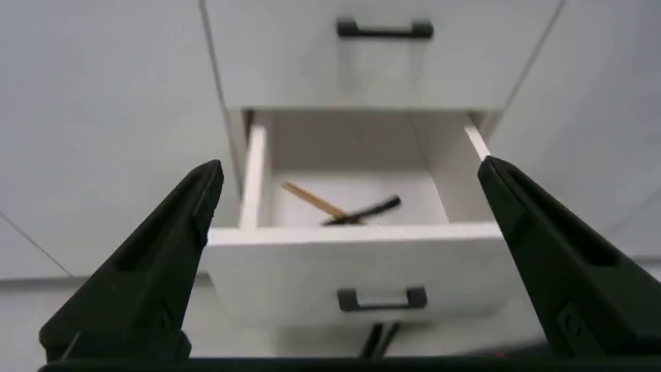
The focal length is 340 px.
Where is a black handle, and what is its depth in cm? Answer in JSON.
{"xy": [420, 31], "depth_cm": 35.2}
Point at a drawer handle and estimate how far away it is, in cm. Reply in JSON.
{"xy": [416, 295], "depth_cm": 39.1}
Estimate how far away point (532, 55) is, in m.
0.403
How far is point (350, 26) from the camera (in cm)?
34.1
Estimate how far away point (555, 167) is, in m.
0.563
